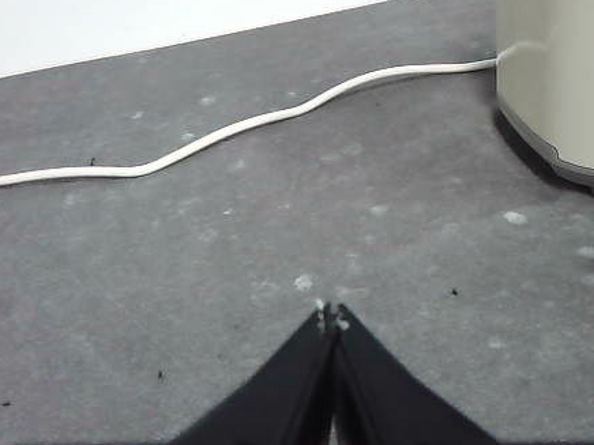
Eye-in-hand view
the surface at (564, 2) z-depth - 0.291 metres
distance from camera to the surface at (68, 260) - 0.396 metres
farther item, the surface at (454, 384) vs the surface at (342, 85) - the surface at (342, 85)
distance camera to the surface at (59, 143) - 0.551 metres
the surface at (342, 85) to the surface at (320, 219) dist - 0.189 metres
the surface at (177, 434) vs the surface at (320, 219) closest - the surface at (177, 434)
